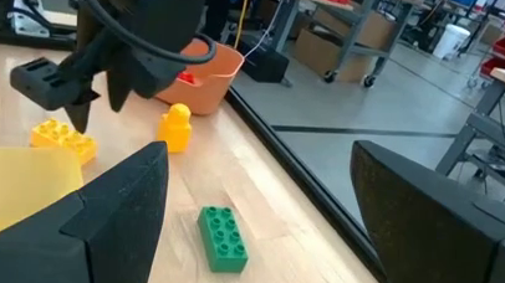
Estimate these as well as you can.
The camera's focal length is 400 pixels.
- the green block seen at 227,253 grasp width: 3.4 cm.
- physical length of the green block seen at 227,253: 6.2 cm.
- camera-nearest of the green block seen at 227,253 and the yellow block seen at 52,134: The green block.
